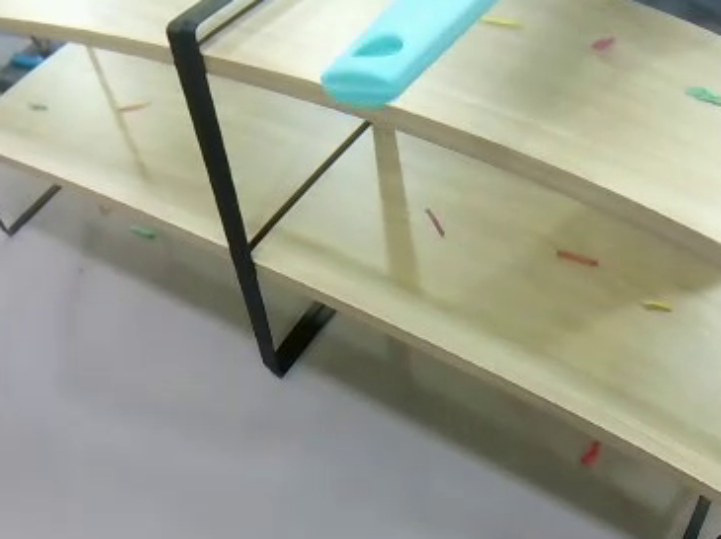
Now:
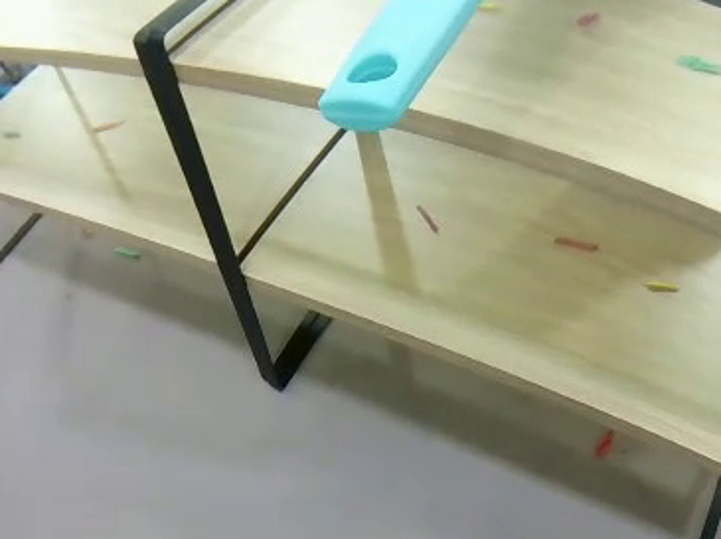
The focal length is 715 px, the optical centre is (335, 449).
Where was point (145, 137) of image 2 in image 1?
[168, 120]
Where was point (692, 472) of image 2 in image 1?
[673, 488]
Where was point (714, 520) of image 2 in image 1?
[691, 536]
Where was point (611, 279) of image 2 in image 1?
[609, 295]
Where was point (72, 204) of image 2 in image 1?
[91, 179]
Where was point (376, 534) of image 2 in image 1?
[362, 524]
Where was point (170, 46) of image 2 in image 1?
[201, 37]
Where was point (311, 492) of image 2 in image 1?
[302, 479]
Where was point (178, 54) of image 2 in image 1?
[208, 45]
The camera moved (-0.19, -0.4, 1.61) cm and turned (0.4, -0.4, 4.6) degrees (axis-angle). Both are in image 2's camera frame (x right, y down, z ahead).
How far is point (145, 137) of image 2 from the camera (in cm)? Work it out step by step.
Same point in image 1: (168, 120)
Lens distortion: too large to triangulate
Depth by eye ≈ 59.4 cm
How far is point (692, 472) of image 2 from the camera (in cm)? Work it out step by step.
Same point in image 1: (673, 488)
Lens distortion: too large to triangulate
Depth by eye ≈ 55.6 cm
